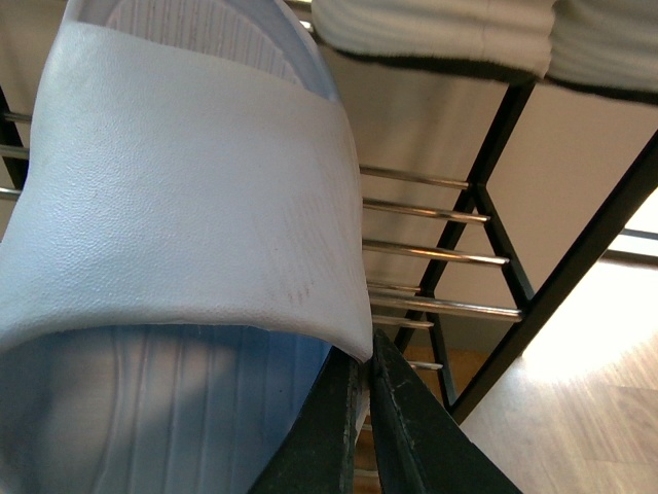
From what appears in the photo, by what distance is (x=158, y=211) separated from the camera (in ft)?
0.240

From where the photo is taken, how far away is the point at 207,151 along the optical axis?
8.5cm

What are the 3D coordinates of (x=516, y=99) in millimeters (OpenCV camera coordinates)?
(170, -139, 370)

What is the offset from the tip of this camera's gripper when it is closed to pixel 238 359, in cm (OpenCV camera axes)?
(-3.5, 1.0, 2.2)

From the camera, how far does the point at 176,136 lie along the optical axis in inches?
3.33

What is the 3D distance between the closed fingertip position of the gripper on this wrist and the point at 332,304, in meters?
0.024

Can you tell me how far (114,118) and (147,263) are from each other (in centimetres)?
3.6

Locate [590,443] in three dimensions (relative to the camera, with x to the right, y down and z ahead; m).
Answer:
(0.407, 0.298, 0.631)

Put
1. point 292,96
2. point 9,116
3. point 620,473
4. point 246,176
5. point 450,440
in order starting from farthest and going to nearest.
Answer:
point 620,473 > point 9,116 > point 292,96 > point 246,176 > point 450,440

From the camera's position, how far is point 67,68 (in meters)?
0.093

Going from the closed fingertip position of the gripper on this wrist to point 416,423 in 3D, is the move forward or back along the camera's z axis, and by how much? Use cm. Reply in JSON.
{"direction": "back", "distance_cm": 3.2}

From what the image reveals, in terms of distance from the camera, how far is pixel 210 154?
8.5 centimetres

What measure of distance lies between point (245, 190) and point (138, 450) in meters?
0.076

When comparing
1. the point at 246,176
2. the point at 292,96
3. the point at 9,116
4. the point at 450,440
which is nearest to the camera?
the point at 450,440

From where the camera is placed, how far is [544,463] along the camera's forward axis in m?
0.599

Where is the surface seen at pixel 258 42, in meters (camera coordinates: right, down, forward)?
(-0.021, -0.063, 0.122)

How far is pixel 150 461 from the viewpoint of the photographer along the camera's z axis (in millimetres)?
106

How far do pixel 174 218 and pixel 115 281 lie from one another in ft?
0.049

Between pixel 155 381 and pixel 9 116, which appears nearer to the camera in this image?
pixel 155 381

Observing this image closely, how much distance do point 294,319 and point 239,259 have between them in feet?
0.048

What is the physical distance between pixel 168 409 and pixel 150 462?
0.013 m

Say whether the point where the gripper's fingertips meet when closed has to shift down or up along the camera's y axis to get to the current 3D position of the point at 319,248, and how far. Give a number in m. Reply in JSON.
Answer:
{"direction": "up", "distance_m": 0.023}

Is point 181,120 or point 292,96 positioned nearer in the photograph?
point 181,120

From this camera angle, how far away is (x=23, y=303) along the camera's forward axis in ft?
0.207

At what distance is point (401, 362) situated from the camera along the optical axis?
0.268ft

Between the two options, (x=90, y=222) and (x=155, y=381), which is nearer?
(x=90, y=222)

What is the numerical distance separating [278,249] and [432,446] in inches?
1.68
